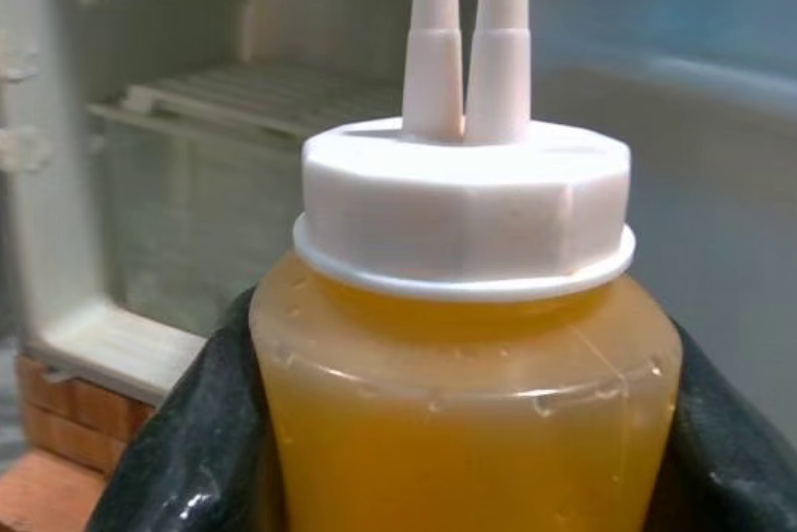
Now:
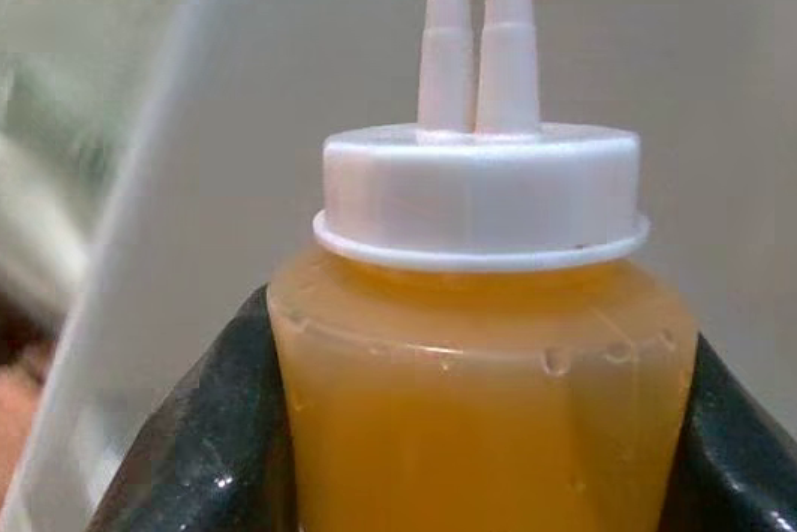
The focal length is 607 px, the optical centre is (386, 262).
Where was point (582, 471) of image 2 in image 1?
moved
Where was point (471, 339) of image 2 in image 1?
moved
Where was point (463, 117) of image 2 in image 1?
moved
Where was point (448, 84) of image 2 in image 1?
moved
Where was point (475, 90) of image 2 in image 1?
moved
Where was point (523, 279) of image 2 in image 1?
moved
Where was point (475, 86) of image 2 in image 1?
moved
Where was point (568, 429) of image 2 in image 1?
moved
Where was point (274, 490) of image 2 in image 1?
on the gripper
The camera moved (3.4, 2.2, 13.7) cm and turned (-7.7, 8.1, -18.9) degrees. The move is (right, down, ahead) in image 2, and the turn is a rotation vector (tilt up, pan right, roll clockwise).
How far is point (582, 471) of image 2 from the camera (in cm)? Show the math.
Same point in image 1: it moved, so can't triangulate
Depth ~ 5.8 cm
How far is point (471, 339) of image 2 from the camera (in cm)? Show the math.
Same point in image 1: it moved, so can't triangulate
Depth ~ 5.6 cm
